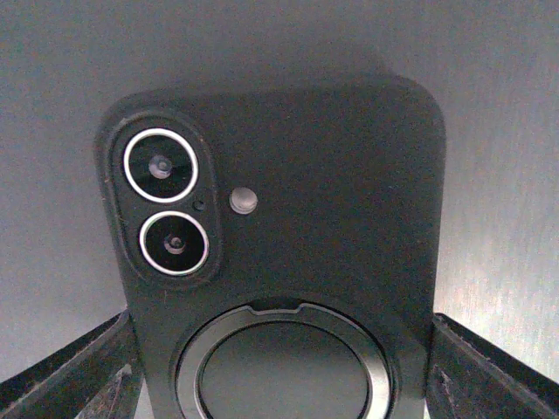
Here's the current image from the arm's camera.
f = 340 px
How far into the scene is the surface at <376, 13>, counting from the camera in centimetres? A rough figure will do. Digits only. 8
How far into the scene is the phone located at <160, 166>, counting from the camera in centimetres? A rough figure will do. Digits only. 8
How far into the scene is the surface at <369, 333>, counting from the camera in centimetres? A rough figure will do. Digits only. 9
